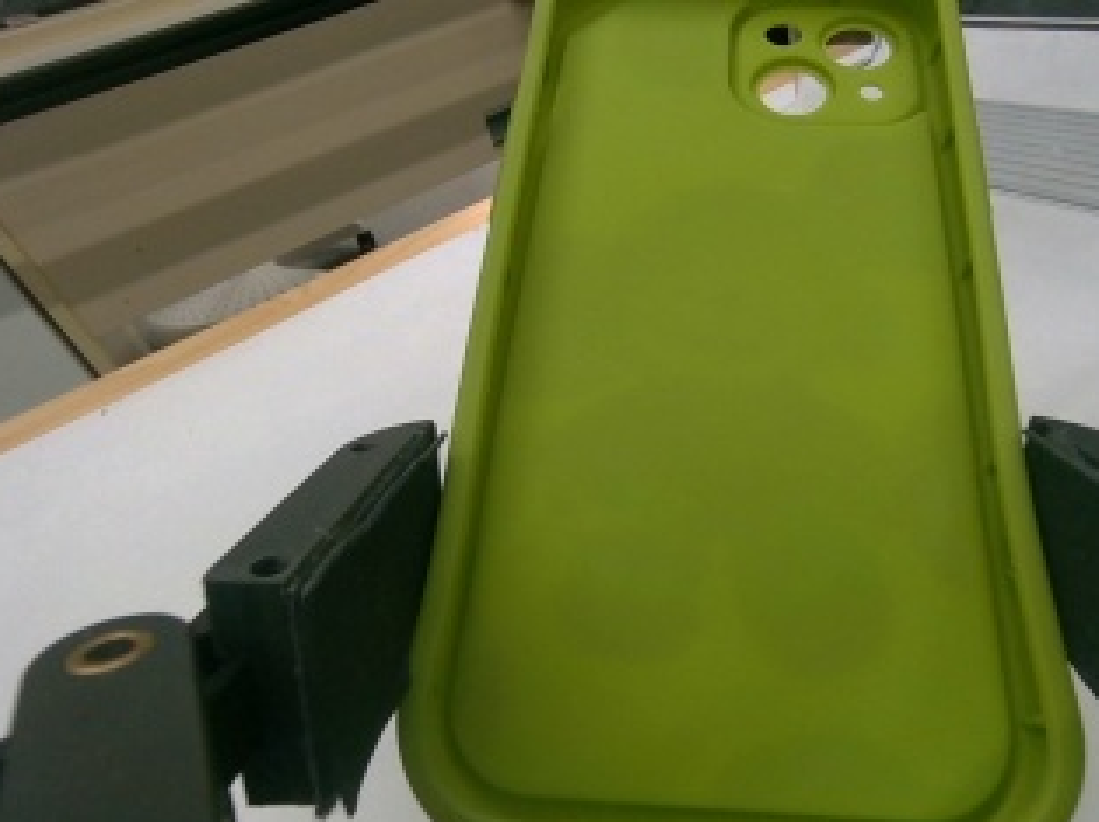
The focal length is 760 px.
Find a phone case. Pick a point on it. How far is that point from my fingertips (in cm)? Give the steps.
Where the fingertips would meet: pixel (713, 470), depth ≈ 11.4 cm
Phone case: pixel (743, 652), depth ≈ 8.4 cm
Ahead = object depth − fingertip depth = 8.4 − 11.4 = -3.0 cm
Right of the fingertips ≈ 0.1 cm
Down from the fingertips ≈ 1.8 cm
Total distance = √(ahead² + right² + down²) = √((-3.0)² + 0.1² + 1.8²) = 3.5 cm
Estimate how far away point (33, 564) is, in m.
0.279
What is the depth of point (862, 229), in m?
0.110
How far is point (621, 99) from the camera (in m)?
0.131
